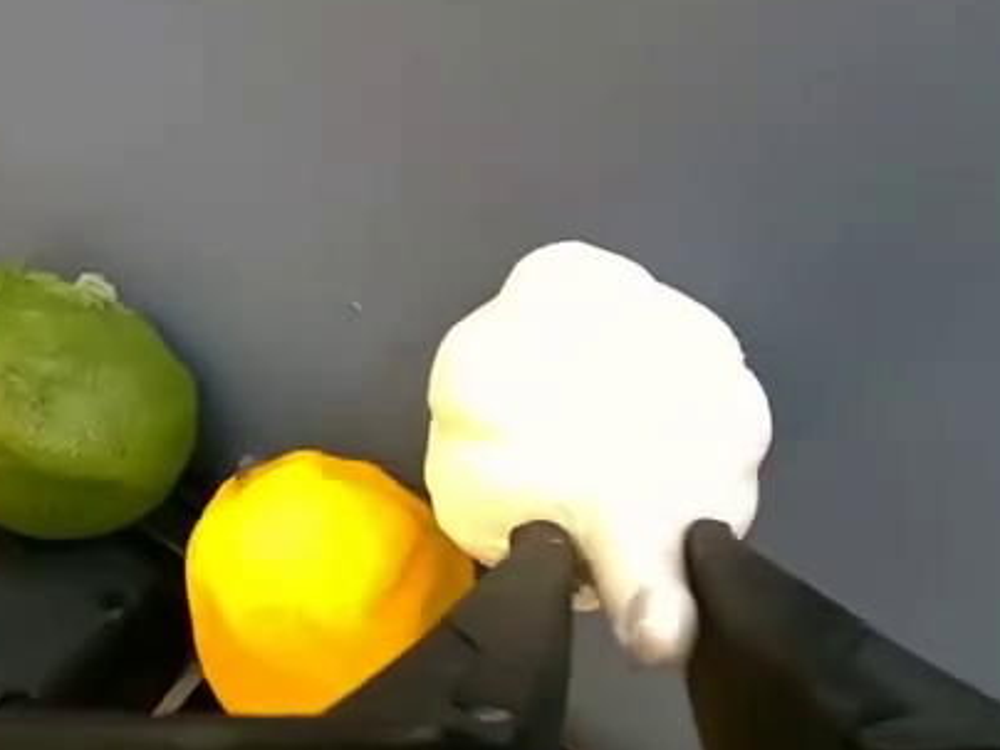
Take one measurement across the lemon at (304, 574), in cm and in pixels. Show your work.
True size ≈ 4.8 cm
Edge pixels: (198, 656), (412, 492)
Size in pixels = √((412 - 198)² + (656 - 492)²) = 270 px
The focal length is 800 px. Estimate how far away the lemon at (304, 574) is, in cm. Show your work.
Distance = focal length · true size / size in pixels = 800 · 4.8 / 270 = 14.2 cm
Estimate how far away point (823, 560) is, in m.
0.163
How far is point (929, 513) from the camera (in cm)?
15.3
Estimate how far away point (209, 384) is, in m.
0.173
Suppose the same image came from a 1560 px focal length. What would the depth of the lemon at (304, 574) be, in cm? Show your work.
Distance = focal length · true size / size in pixels = 1560 · 4.8 / 270 = 27.7 cm
